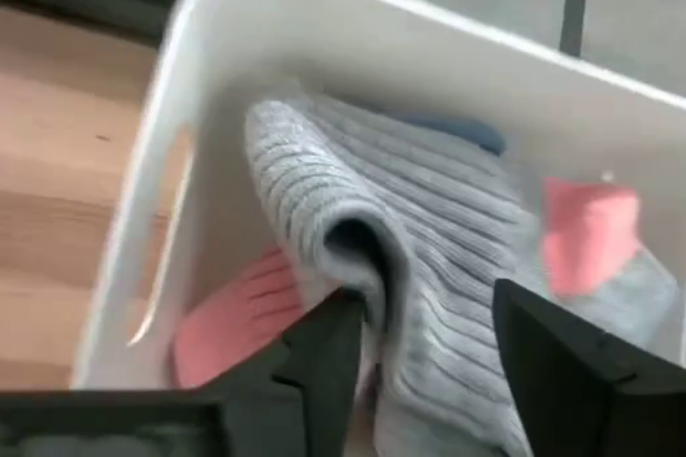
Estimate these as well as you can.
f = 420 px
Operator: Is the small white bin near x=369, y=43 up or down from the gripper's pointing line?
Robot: up
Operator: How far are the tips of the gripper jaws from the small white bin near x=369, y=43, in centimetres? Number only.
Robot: 7.4
